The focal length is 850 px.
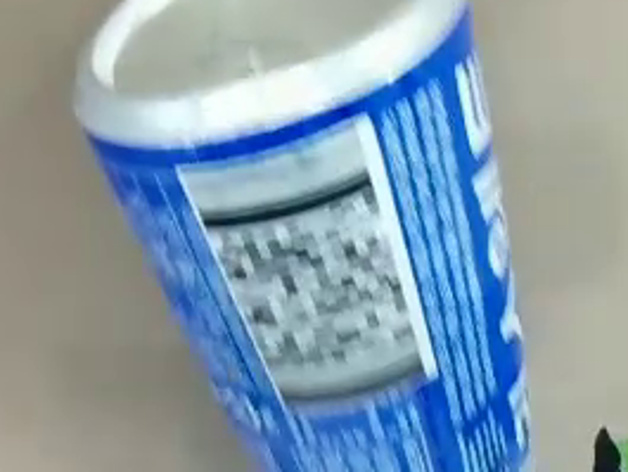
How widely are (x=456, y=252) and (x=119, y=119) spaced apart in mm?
46

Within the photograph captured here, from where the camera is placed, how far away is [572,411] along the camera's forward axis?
211mm

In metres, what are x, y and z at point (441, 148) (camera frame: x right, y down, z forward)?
(0.016, -0.011, 0.103)

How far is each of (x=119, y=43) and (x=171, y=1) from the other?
0.011 metres

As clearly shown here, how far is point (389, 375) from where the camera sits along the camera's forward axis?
116mm

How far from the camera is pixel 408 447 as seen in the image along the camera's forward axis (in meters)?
0.124

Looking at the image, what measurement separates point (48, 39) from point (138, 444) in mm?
93

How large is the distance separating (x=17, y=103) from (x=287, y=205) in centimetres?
6.1

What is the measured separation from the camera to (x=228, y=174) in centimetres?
9.8

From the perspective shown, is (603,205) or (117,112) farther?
(603,205)

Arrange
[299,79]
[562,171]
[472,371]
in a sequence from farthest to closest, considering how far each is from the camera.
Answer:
[562,171], [472,371], [299,79]

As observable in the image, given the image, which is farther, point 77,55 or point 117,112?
point 77,55

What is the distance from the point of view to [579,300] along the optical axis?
7.47 inches

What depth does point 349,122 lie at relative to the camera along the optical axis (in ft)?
0.314

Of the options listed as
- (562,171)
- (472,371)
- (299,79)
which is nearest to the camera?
(299,79)

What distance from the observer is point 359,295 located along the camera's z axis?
109 millimetres

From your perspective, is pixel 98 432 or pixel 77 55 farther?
pixel 98 432

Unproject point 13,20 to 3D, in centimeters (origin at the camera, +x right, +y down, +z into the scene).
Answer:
(-4.8, -3.5, 12.8)

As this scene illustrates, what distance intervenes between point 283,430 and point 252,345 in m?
0.018

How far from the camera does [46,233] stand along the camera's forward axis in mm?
150

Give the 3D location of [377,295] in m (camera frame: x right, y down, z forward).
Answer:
(0.008, 0.008, 0.109)

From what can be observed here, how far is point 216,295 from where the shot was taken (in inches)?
4.39

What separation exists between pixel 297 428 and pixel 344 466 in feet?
0.034
